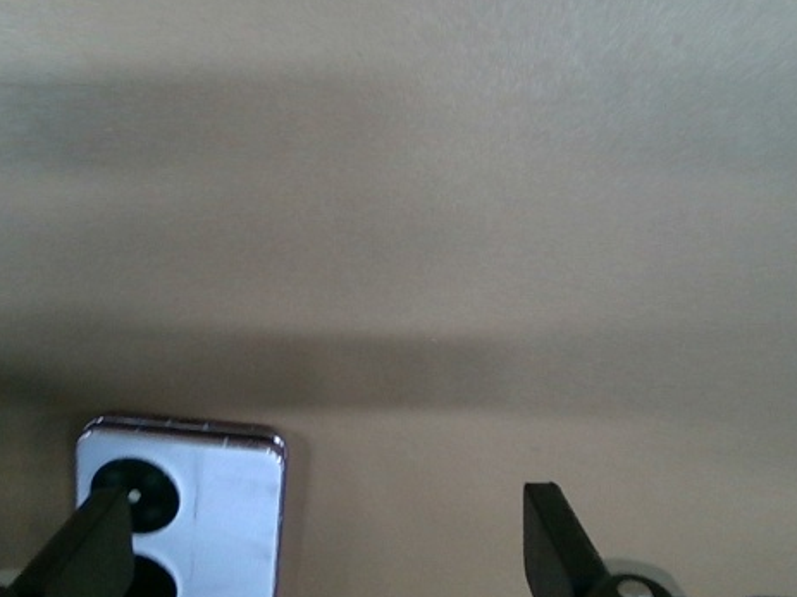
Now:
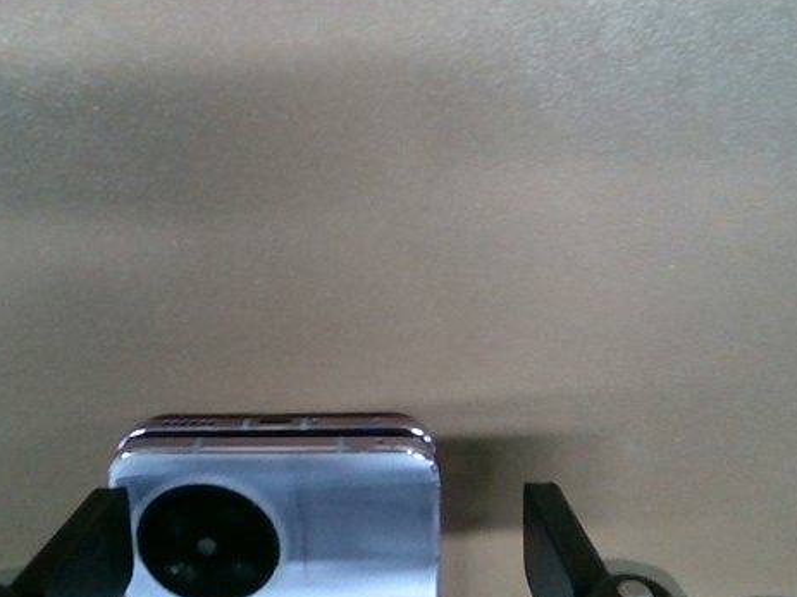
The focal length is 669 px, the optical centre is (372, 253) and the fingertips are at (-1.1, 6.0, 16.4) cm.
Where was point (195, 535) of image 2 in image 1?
[128, 488]
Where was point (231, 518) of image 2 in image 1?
[152, 481]
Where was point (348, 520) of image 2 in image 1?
[225, 491]
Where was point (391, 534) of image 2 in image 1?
[250, 502]
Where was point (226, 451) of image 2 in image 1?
[153, 439]
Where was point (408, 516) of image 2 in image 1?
[262, 492]
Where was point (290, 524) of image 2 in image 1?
[188, 490]
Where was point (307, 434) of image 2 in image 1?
[205, 433]
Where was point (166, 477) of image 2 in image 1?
[113, 451]
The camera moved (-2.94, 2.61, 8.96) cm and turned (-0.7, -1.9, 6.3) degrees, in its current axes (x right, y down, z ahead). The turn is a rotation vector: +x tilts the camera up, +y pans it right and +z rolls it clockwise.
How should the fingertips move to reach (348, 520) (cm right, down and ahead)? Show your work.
Same point in image 1: (225, 491)
Lens distortion: small
Without the rotation = (225, 491) rotated by (0.7, 1.9, -6.3) degrees = (275, 494)
Shift in x = 275 - 348 = -73 px
Pixels from centre = 275 - 372 = -97 px
Depth = (focal length * move right - pixels from centre * move ahead) / shift = (669 * (-2.94) - (-97) * 8.96) / (-73) = (-1966.86 - (-869.12)) / (-73) = -1097.74 / (-73) = 15.0 cm
Right of the camera = (x - centre x) * depth / focal length = (348 - 372) * 15.0 / 669 = -0.5 cm
Down from the camera = (y - centre y) * depth / focal length = (520 - 253) * 15.0 / 669 = 6.0 cm
Offset = (right, down, depth) - fingertips = (-0.5, 6.0, 15.0) - (-1.1, 6.0, 16.4) = (0.6, 0.0, -1.4) cm
Between the fingers? yes
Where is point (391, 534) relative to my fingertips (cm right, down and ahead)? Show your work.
Same point in image 1: (250, 502)
Lens distortion: small
Without the rotation = (250, 502) rotated by (0.7, 1.9, -6.3) degrees = (301, 502)
Shift in x = 301 - 391 = -90 px
Pixels from centre = 301 - 372 = -71 px
Depth = (focal length * move right - pixels from centre * move ahead) / shift = (669 * (-2.94) - (-71) * 8.96) / (-90) = (-1966.86 - (-636.16)) / (-90) = -1330.7 / (-90) = 14.8 cm
Right of the camera = (x - centre x) * depth / focal length = (391 - 372) * 14.8 / 669 = 0.4 cm
Down from the camera = (y - centre y) * depth / focal length = (534 - 253) * 14.8 / 669 = 6.2 cm
Offset = (right, down, depth) - fingertips = (0.4, 6.2, 14.8) - (-1.1, 6.0, 16.4) = (1.5, 0.2, -1.6) cm
Between the fingers? yes
